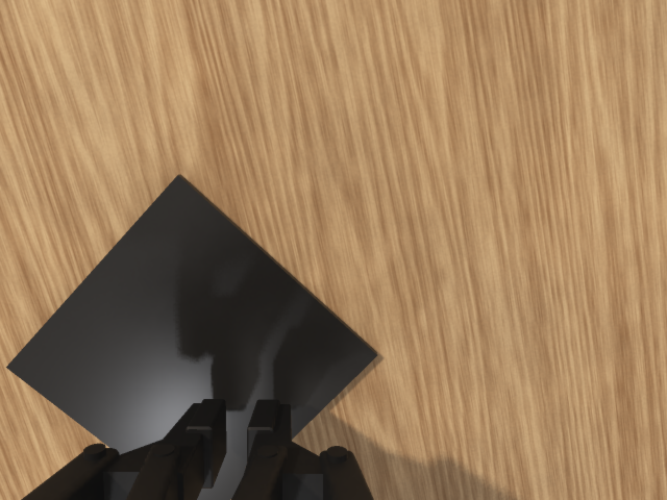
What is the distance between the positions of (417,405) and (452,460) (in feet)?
0.07

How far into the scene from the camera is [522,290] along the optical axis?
5.97 inches

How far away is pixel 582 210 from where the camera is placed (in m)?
0.15

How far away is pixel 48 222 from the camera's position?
0.14 m

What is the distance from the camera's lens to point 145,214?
0.463 feet

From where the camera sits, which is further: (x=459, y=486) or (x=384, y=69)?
(x=459, y=486)

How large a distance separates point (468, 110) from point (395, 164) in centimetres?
2.4

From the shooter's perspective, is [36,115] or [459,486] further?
[459,486]

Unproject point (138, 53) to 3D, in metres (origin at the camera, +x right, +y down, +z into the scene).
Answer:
(-0.052, -0.052, 0.136)

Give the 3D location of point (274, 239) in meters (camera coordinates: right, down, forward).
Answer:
(-0.017, -0.003, 0.147)

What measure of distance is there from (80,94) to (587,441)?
18.2 centimetres

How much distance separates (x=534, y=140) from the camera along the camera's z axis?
5.62 inches

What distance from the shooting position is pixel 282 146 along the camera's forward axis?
0.464ft

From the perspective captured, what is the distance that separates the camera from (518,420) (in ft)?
0.53

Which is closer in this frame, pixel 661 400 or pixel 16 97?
pixel 16 97

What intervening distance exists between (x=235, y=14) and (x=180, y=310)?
82mm

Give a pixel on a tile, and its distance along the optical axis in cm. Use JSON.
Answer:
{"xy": [189, 335], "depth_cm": 14.9}

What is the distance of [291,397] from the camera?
0.15 m
